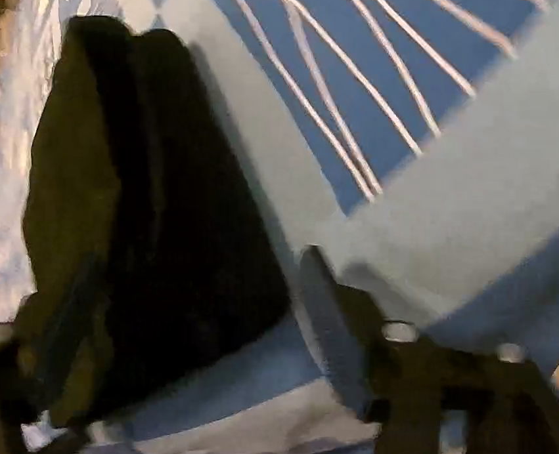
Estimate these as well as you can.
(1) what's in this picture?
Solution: a blurry close-up of a dark, folded cloth-like item lying on a blue and grey patterned fabric, with parts of a dark gripper along the bottom edge.
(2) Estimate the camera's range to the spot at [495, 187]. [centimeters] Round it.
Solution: 10 cm
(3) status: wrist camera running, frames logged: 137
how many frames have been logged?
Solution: 137 frames have been logged.
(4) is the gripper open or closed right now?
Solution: it looks open, with its dark fingers spread apart.
